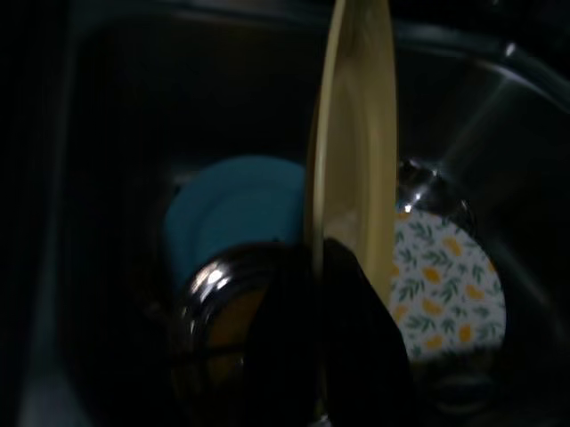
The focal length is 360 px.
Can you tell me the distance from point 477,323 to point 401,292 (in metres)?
0.082

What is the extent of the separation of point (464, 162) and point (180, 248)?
390 mm

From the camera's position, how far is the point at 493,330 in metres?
0.352

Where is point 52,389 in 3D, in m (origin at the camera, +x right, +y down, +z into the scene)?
(-0.071, 0.054, 0.110)

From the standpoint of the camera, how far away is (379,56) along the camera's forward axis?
19.1 cm

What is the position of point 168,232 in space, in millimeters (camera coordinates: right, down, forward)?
(-101, 18, 315)

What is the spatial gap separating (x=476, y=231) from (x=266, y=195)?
0.298 metres

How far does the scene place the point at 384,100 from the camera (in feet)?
0.672

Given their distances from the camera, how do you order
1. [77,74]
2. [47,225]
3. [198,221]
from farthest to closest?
[198,221] > [77,74] > [47,225]

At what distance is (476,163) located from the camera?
19.05 inches

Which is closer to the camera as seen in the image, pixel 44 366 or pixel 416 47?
pixel 44 366

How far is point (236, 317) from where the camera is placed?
0.258 meters

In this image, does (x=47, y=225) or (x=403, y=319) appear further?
(x=403, y=319)

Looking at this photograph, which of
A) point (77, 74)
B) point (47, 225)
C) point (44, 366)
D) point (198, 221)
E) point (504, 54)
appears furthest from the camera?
point (504, 54)

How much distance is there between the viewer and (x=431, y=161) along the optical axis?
50.7 centimetres

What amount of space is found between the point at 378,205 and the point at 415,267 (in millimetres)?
172

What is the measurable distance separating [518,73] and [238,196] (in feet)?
1.225

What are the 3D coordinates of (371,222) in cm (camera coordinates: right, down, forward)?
(5.1, 0.6, 21.8)

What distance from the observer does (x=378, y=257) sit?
221mm

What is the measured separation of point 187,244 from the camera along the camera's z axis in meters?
0.315

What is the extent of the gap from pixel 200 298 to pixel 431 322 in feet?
0.725

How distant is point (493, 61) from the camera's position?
441mm
